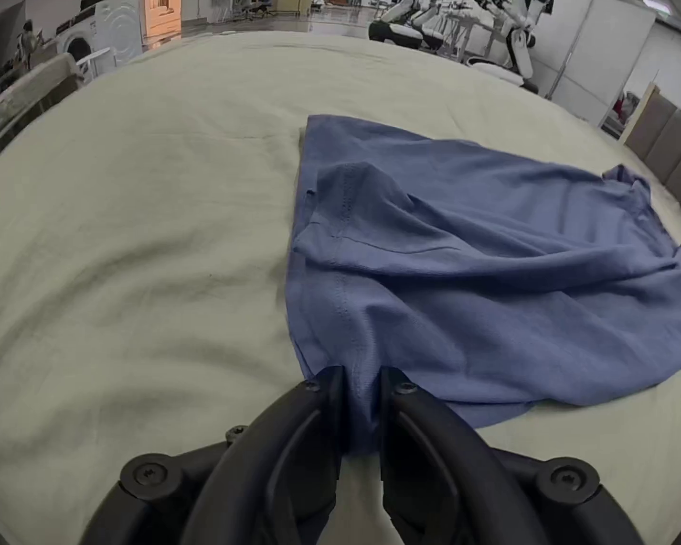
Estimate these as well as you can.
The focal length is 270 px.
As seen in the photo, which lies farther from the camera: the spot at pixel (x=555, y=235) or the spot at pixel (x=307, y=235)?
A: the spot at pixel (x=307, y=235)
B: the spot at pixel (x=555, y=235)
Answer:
B
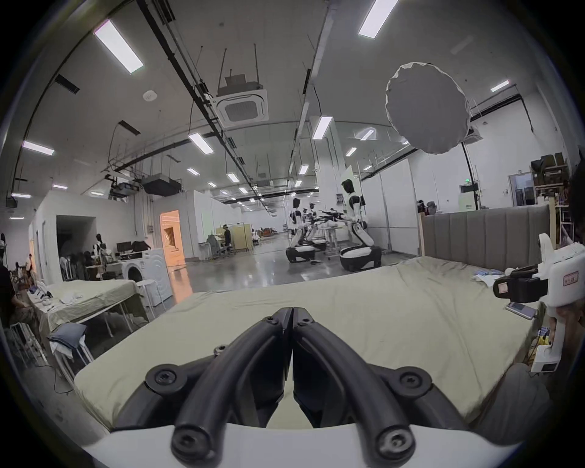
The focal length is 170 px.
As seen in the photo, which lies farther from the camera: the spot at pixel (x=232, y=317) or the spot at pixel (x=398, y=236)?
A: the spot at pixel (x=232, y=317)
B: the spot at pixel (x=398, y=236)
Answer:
B
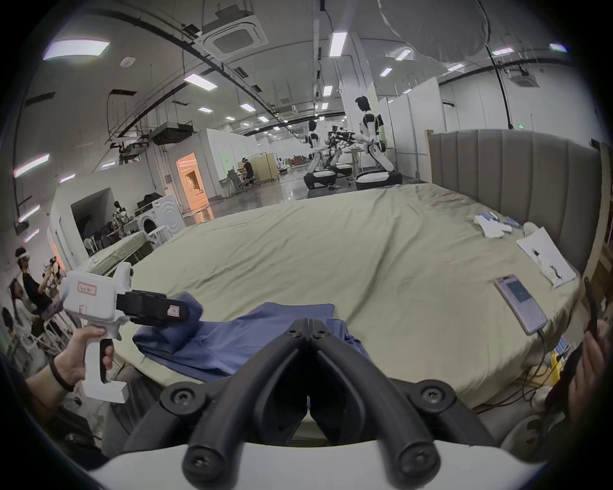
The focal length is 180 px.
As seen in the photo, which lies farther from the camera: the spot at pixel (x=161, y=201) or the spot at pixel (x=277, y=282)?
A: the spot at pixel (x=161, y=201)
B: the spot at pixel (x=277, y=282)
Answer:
A
